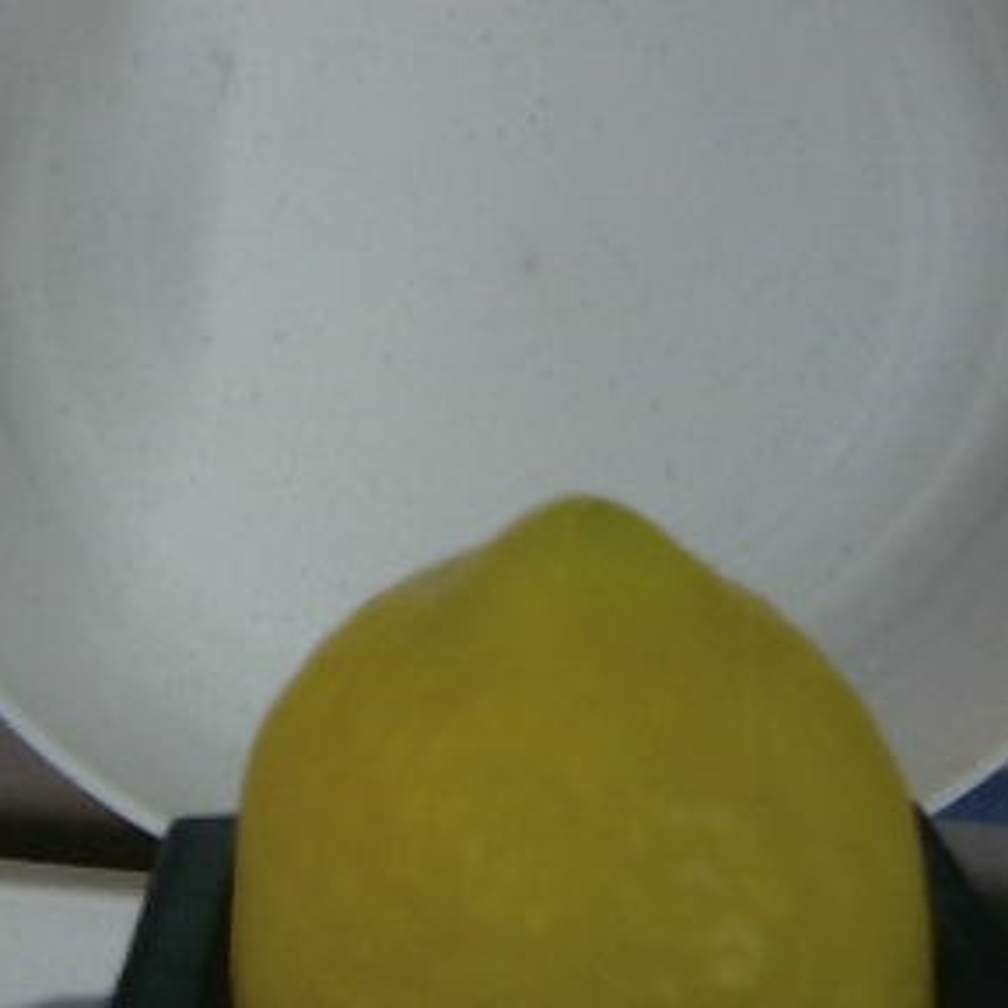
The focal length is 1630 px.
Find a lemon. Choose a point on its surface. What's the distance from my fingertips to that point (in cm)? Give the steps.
Where the fingertips would meet: pixel (539, 894), depth: about 16.0 cm
Lemon: pixel (579, 887), depth: about 11.9 cm
Ahead = object depth - fingertip depth = 11.9 - 16.0 = -4.1 cm
Right of the fingertips: about 0.0 cm
Down from the fingertips: about -1.5 cm
Distance = sqrt(ahead^2 + right^2 + down^2) = sqrt((-4.1)^2 + 0.0^2 + (-1.5)^2) = 4.4 cm
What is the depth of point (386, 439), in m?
0.248
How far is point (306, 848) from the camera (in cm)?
12.9
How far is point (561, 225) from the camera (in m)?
0.239
